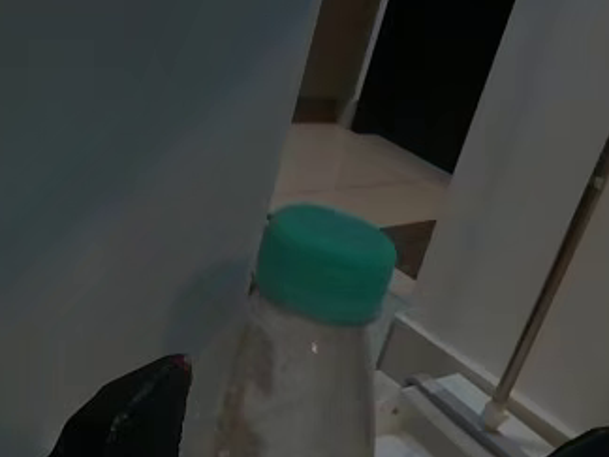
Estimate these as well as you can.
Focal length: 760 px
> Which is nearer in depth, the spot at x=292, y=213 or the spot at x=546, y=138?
The spot at x=292, y=213
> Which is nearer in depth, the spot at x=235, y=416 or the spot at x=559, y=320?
The spot at x=235, y=416
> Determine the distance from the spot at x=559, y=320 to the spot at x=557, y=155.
200 millimetres
